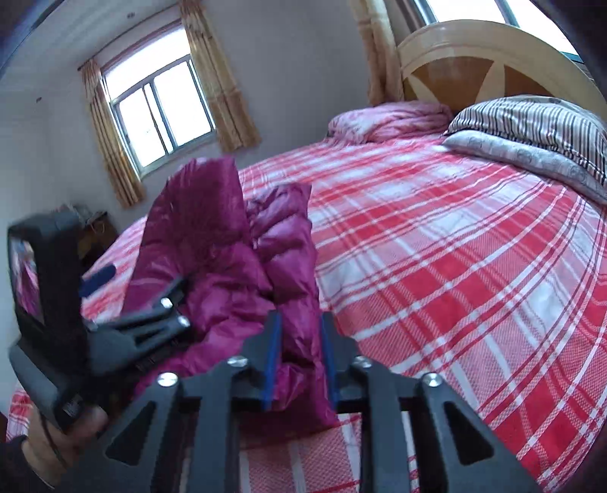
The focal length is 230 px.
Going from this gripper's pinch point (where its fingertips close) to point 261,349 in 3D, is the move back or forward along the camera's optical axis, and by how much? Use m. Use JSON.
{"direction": "back", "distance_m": 0.044}

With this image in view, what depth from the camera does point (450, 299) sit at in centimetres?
17.6

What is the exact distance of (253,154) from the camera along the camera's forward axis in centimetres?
200.4

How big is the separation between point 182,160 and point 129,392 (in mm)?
2340

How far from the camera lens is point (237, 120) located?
1739 millimetres

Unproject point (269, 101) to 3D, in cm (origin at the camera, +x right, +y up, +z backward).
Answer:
(-24.5, 143.8, -176.4)

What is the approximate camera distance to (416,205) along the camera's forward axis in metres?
0.33

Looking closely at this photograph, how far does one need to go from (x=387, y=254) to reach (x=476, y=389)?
7.19 inches

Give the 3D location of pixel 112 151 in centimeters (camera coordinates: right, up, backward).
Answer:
(-184.1, 107.6, -159.2)

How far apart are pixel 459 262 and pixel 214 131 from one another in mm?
2288

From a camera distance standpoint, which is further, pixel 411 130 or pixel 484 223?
pixel 411 130

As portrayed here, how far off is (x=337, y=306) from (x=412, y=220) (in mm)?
179

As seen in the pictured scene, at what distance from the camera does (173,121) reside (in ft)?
5.85

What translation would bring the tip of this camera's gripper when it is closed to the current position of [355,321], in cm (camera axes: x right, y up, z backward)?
(5.2, -1.9, -7.1)

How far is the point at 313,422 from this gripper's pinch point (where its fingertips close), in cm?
7.6

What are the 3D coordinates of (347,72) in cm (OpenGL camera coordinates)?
(49.2, 178.7, -166.1)

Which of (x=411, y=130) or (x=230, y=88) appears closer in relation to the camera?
(x=411, y=130)

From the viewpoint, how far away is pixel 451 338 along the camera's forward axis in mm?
147

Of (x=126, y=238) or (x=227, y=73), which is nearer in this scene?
(x=126, y=238)

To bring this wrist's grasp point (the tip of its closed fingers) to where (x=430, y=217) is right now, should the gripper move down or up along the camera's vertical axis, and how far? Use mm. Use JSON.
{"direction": "up", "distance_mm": 97}

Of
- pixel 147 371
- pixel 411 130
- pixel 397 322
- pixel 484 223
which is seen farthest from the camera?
pixel 411 130

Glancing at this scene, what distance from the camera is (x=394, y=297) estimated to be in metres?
0.20

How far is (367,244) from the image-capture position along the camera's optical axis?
293mm

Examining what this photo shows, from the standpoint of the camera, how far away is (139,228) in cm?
105.4

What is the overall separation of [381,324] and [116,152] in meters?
2.59

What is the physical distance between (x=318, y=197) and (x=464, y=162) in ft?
1.23

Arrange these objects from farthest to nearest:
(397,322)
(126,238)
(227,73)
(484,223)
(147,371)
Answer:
(227,73) → (126,238) → (484,223) → (397,322) → (147,371)
